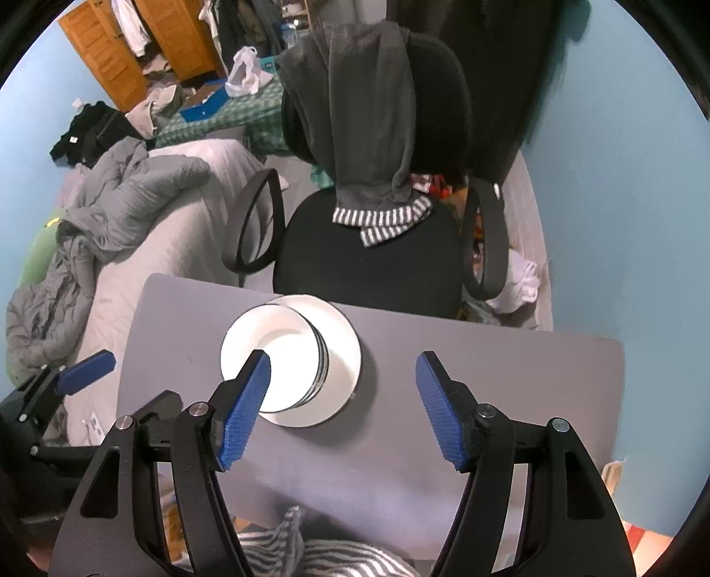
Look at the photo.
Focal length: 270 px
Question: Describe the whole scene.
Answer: A black gripper with blue finger pads reaches over a grey table holding a small stack of white dishes. Behind the table is a black office chair with a dark grey garment draped over its back. To the left is a bed with a rumpled grey blanket, and clothes and other items are scattered farther back in the room.

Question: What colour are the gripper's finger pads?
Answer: Blue

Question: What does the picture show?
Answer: It shows a gripper above a table with stacked white dishes in a cluttered bedroom.

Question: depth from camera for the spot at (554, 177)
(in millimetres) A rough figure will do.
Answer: 554

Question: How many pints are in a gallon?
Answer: Eight pints

